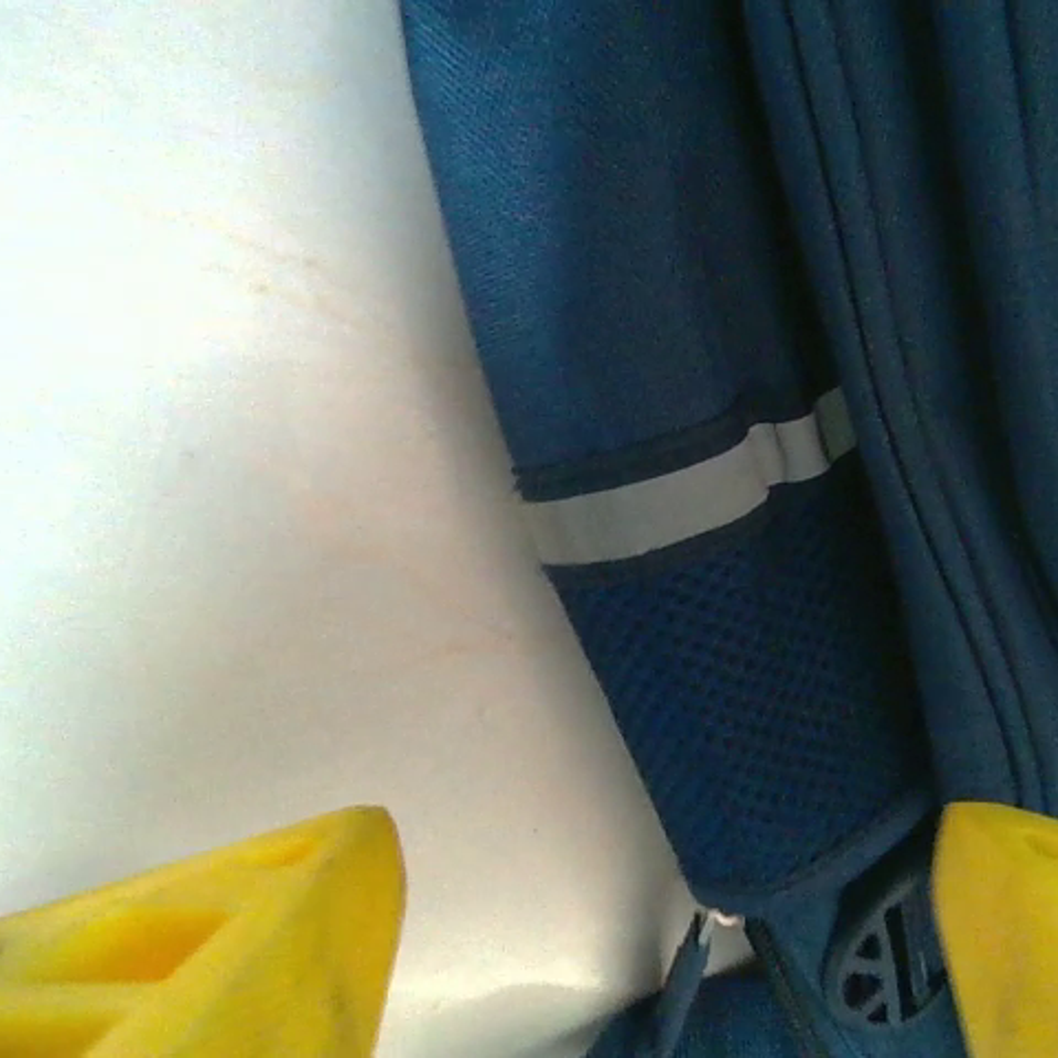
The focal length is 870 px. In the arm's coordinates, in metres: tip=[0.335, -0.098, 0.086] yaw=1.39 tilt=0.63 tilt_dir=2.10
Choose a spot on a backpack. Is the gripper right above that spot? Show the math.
Backpack: at (913, 331)
Spot straight below the gripper: (481, 696)
Error right in the image ≈ 0.049 m
Error up in the image ≈ 0.059 m
Image right, in the arm's axes = (cos(yaw), sin(yaw)) = (cos(1.39), sin(1.39)) = (0.180, 0.984)
Image up, in the arm's axes = (-sin(yaw), cos(yaw)) = (-0.984, 0.180)
Move = error right × image right + error up × image up = 0.049 × (0.180, 0.984) + 0.059 × (-0.984, 0.180) = (-0.049, 0.059) m
Goal = tip + move = (0.335, -0.098) + (-0.049, 0.059) = (0.286, -0.039) m
Length of the move = √((-0.049)² + 0.059²) = 0.077 m
Lined up (within 0.02 m)? 0.077 ≥ 0.02, so no
